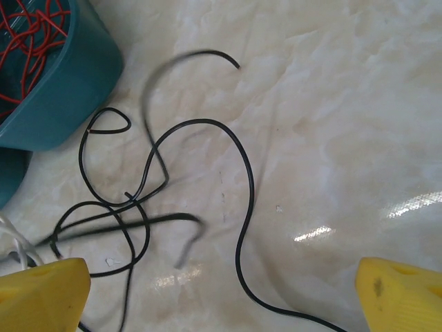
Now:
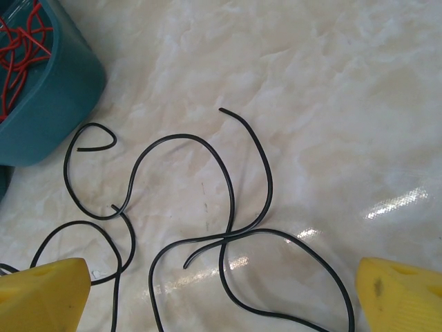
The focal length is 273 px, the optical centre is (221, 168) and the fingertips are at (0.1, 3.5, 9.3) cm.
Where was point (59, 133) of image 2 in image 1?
[75, 118]
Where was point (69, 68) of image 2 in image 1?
[85, 51]
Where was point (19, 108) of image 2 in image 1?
[35, 90]
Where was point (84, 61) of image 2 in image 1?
[101, 45]
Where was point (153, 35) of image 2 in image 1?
[172, 17]
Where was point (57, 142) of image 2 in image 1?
[73, 128]
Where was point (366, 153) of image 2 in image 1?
[402, 143]
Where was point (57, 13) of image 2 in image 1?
out of view
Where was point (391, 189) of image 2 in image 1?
[430, 184]
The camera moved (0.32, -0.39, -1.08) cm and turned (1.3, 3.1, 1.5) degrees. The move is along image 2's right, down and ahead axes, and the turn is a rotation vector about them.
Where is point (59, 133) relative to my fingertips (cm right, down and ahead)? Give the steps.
Same point in image 1: (75, 118)
Lens distortion: small
Corrected for the turn = (75, 118) rotated by (-1.3, -3.1, -1.5) degrees = (55, 127)
Shift in y = 127 − 133 = -6 px, too small to triangulate
Depth by eye ≈ 25.5 cm
Right of the camera ≈ -15.3 cm
Down from the camera ≈ -3.4 cm
Offset = (right, down, depth) − fingertips = (-15.3, -3.4, 25.5) − (0.1, 3.5, 9.3) = (-15.4, -6.9, 16.2) cm
Between the fingers? no
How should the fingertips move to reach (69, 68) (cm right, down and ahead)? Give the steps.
Same point in image 1: (85, 51)
Lens distortion: small
Corrected for the turn = (85, 51) rotated by (-1.3, -3.1, -1.5) degrees = (64, 59)
Shift in y = 59 − 68 = -9 px, too small to triangulate
Depth by eye ≈ 22.0 cm
Right of the camera ≈ -12.4 cm
Down from the camera ≈ -8.2 cm
Offset = (right, down, depth) − fingertips = (-12.4, -8.2, 22.0) − (0.1, 3.5, 9.3) = (-12.5, -11.7, 12.7) cm
Between the fingers? no
